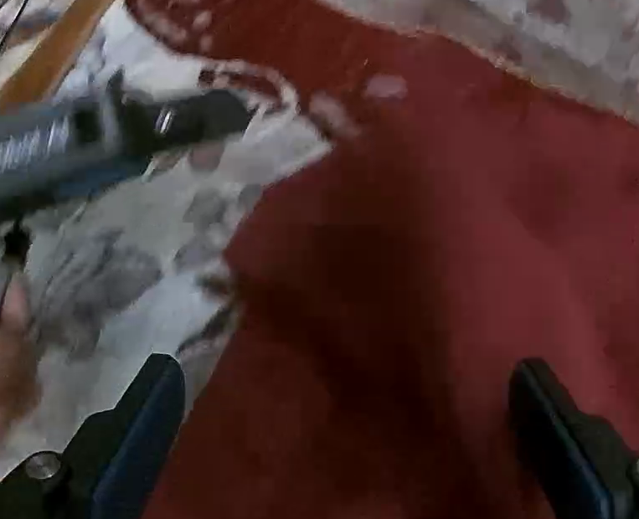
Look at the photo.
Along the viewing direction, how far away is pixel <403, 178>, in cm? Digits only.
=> 20.3
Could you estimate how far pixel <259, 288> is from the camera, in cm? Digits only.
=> 21.7
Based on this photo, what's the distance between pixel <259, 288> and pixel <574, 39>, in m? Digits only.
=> 0.245
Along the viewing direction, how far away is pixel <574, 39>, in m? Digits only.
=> 0.274
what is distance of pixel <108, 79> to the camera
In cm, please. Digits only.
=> 41.5
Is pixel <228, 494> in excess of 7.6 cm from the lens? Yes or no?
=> yes
